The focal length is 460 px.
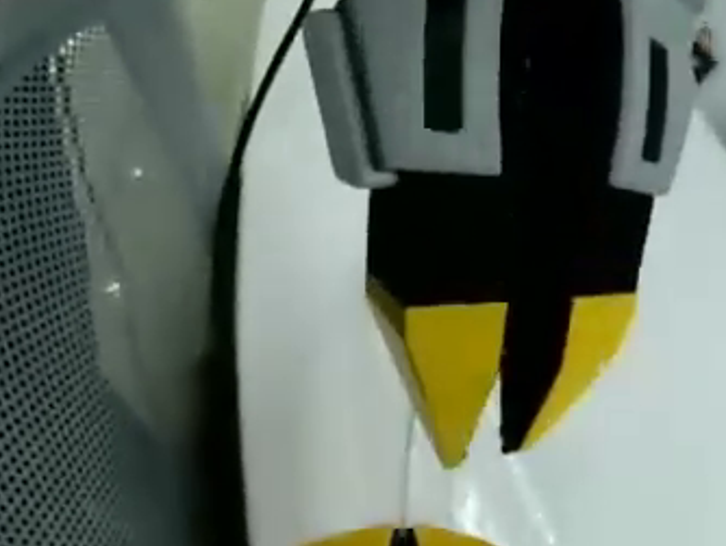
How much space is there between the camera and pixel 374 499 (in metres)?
0.198

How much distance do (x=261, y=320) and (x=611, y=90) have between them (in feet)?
0.629

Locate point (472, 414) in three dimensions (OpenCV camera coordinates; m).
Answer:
(0.025, 0.032, 0.098)

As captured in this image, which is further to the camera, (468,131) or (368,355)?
(368,355)

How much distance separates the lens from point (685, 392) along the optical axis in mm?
325

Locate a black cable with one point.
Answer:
(255, 116)

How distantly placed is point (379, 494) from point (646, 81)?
0.197 meters

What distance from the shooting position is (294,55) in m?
0.374

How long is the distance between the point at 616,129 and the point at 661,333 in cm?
35.8

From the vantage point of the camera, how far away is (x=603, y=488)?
9.56 inches

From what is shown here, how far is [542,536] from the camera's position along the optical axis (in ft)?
0.697

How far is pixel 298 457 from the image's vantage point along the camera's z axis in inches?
7.78

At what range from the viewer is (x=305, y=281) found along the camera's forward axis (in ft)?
0.826

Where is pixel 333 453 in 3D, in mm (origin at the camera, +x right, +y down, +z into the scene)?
(-15, 84, 204)

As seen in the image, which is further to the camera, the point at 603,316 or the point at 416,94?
the point at 603,316

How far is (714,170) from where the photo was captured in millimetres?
758

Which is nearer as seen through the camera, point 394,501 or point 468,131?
point 468,131

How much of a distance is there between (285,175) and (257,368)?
0.434 ft
